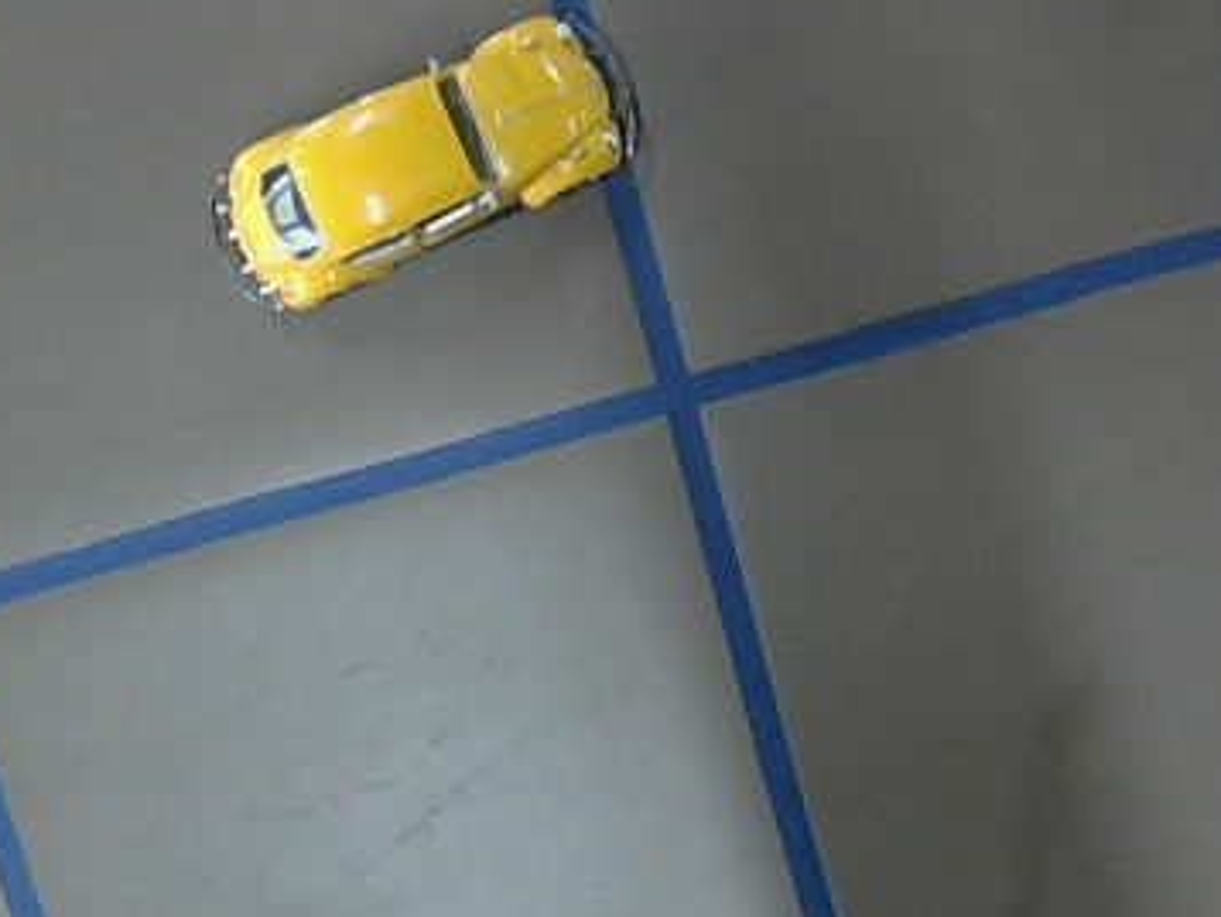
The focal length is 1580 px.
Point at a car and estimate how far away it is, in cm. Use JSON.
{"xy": [330, 203], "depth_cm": 43.7}
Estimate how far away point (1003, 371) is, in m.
0.487
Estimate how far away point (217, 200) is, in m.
0.478
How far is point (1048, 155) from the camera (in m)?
0.479
